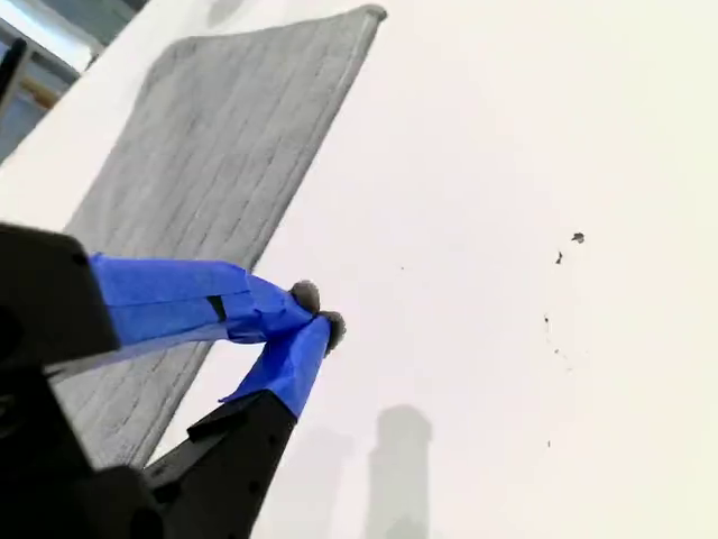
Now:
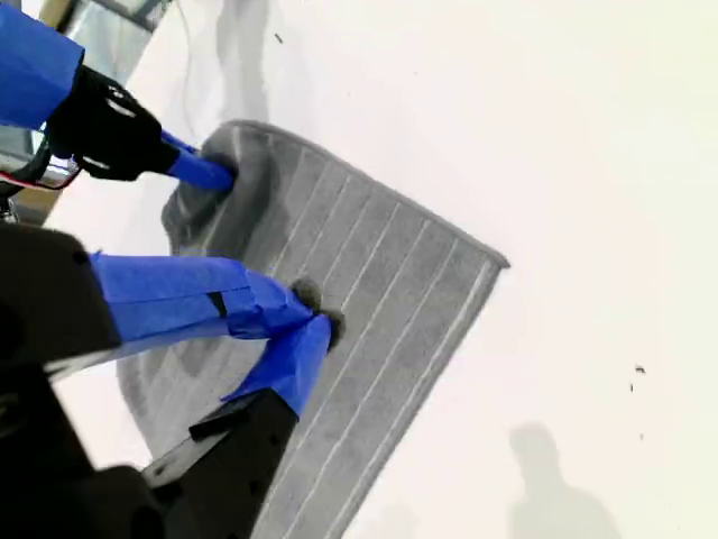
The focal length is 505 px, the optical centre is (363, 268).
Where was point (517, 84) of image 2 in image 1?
out of view
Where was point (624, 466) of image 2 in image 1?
[517, 348]
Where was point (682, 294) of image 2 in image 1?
[667, 150]
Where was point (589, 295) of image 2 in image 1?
[553, 148]
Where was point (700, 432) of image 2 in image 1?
[628, 320]
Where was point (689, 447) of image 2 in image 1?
[607, 336]
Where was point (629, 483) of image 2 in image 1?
[517, 370]
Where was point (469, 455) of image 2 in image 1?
[354, 315]
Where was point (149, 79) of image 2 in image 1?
out of view
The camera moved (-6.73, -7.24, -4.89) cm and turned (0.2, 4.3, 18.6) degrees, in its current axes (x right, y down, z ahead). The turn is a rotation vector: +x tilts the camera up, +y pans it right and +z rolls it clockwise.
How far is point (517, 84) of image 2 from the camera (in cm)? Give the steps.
Match in image 1: out of view, so can't triangulate
Estimated depth ≈ 28.0 cm
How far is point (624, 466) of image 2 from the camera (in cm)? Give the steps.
Match in image 1: (517, 348)
Lens distortion: small
Corrected for the turn = (517, 348) rotated by (-0.2, -4.3, -18.6) degrees = (494, 302)
Disparity in y = 302 - 466 = -164 px
Pixels from centre = 302 - 268 = 34 px
Depth = (focal length · move down - pixels from centre · move ahead) / disparity = (505 · (-7.24) - 34 · (-4.89)) / (-164) = (-3656.2 - (-166.26)) / (-164) = -3489.94 / (-164) = 21.3 cm
